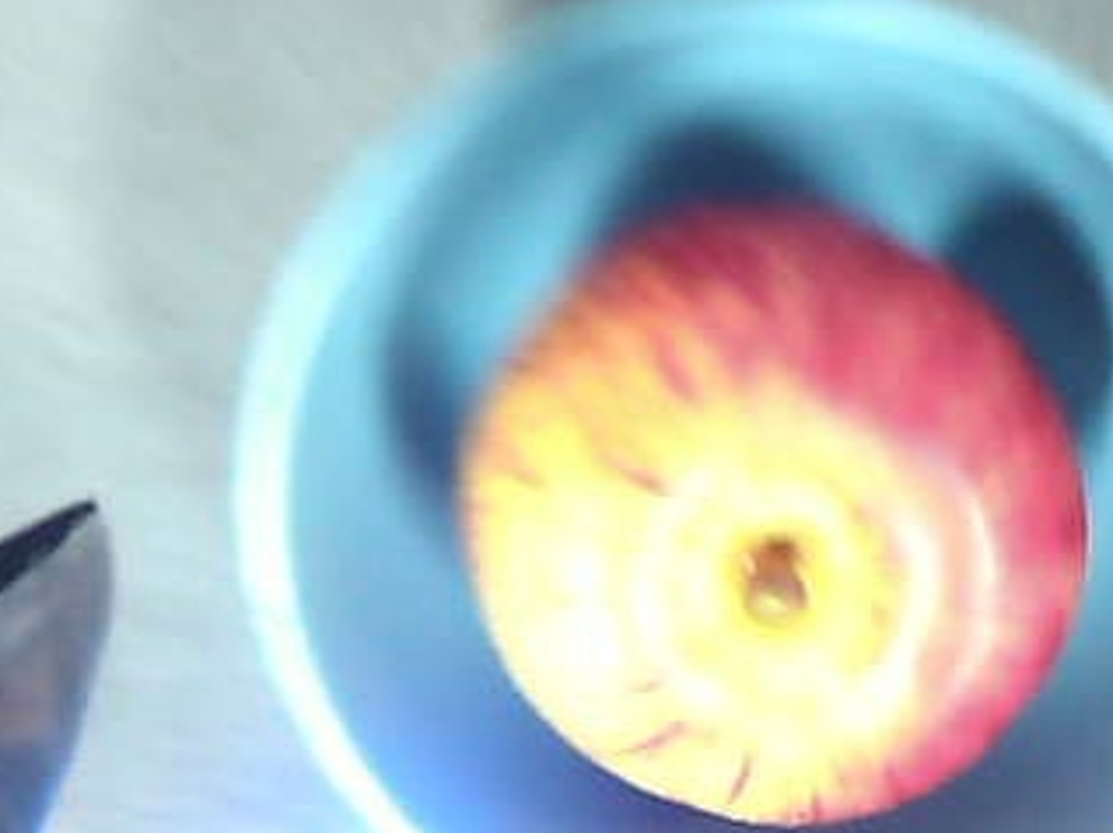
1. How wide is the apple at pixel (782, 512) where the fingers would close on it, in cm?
7.3 cm
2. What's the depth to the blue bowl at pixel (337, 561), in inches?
7.9 in
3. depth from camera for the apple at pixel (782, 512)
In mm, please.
180 mm
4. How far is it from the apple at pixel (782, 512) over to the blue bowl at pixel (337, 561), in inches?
2.4 in
